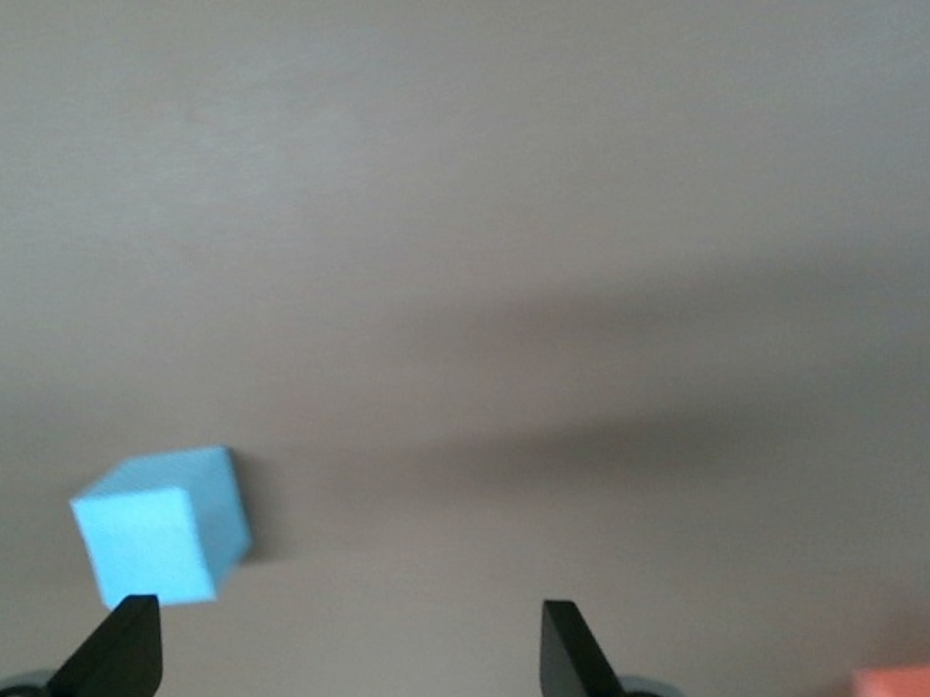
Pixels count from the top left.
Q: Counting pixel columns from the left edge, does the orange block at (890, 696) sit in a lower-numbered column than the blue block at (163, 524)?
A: no
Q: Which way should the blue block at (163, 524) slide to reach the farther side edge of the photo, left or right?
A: right
